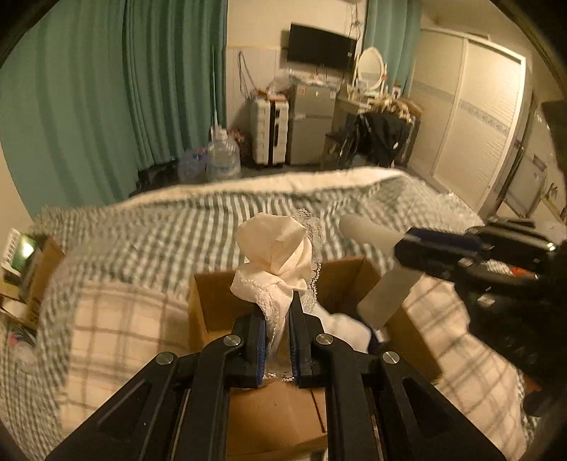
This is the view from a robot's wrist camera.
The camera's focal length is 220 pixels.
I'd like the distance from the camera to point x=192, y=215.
about 0.38 metres
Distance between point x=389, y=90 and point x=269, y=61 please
about 1.43 metres
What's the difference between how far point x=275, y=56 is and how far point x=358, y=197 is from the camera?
about 1.02 metres
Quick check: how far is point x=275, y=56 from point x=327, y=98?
about 0.65 metres
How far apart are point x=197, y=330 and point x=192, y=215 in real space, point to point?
about 0.25 metres
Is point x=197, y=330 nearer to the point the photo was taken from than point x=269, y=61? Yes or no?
yes
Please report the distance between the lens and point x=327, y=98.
about 1.58 metres
